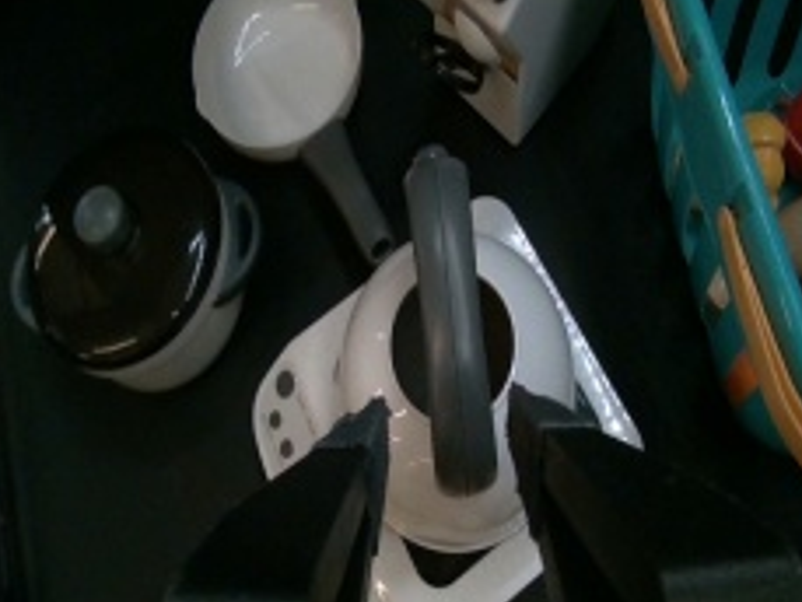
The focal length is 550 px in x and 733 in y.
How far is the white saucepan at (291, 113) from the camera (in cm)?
38.4
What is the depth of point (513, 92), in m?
0.34
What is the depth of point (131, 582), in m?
0.33
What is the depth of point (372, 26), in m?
0.41
